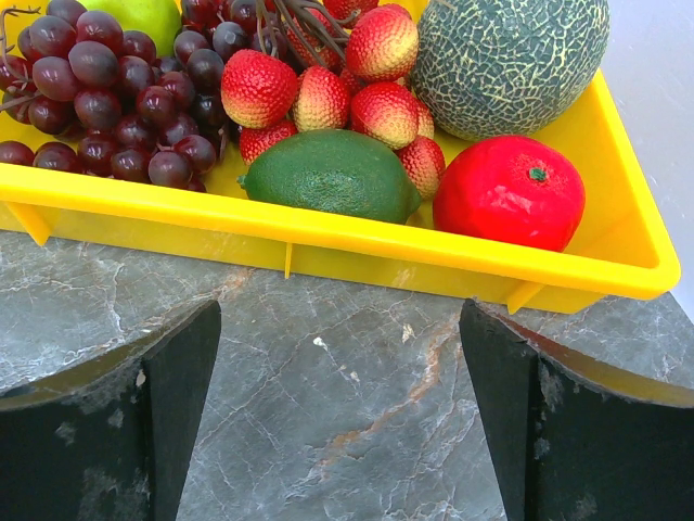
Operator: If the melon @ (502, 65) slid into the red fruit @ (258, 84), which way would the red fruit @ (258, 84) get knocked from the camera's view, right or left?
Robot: Left
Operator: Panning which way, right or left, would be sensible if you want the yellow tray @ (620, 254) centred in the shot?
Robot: Right
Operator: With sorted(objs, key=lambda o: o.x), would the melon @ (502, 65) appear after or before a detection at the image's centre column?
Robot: After
